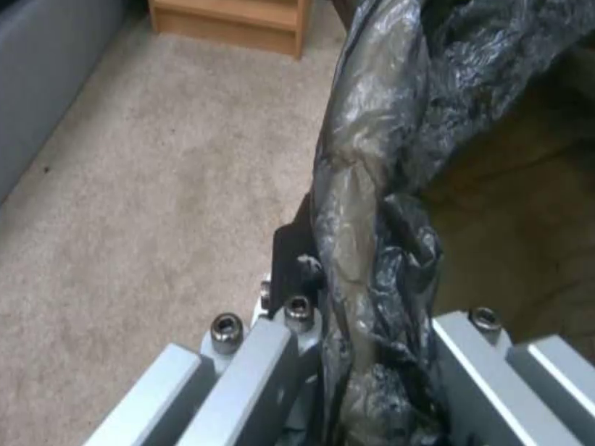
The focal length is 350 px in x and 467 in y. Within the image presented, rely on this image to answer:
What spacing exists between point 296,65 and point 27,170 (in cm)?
59.9

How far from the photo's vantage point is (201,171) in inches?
25.71

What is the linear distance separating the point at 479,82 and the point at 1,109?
66.4 cm

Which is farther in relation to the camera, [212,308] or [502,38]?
[212,308]

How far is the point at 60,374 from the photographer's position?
432 mm

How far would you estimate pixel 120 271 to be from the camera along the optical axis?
0.522m

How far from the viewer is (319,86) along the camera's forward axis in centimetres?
84.4

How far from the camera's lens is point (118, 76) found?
2.559 ft

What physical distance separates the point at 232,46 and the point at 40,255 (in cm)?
58.0

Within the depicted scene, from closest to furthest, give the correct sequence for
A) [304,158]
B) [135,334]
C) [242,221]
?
[135,334]
[242,221]
[304,158]

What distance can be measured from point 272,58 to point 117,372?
2.167 ft

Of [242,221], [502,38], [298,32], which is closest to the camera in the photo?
[502,38]

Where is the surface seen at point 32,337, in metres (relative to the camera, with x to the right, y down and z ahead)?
(-0.356, 0.115, 0.453)

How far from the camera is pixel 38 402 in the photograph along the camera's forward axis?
412 mm

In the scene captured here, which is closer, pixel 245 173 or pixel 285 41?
pixel 245 173

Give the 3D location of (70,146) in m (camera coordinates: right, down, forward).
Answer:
(-0.432, -0.109, 0.648)

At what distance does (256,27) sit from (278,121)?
0.246 m

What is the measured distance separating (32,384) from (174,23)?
71.4cm

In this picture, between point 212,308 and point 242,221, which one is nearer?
point 212,308

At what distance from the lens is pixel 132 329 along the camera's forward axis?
1.560ft

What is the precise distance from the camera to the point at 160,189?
0.618 metres

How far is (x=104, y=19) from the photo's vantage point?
78.2 centimetres

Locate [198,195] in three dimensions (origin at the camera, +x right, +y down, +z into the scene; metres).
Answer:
(-0.176, -0.037, 0.619)
